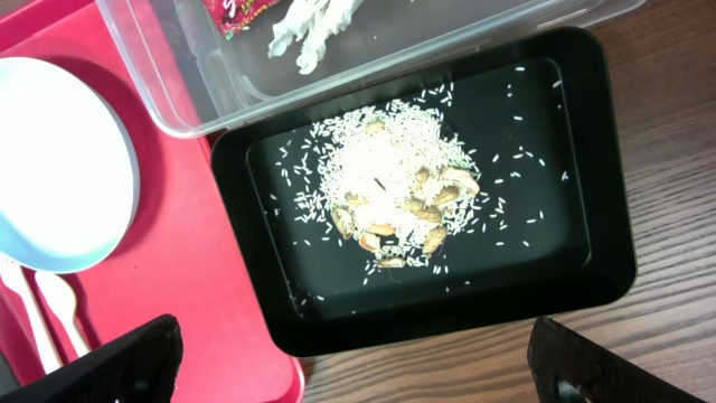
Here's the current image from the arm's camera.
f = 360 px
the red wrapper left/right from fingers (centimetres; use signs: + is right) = -9.1
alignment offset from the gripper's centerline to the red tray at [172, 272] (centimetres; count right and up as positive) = [-16.8, -12.7]
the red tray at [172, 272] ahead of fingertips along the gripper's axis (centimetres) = 20.1
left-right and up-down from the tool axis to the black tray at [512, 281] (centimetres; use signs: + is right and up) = [12.6, -10.8]
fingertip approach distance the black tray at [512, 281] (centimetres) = 16.5
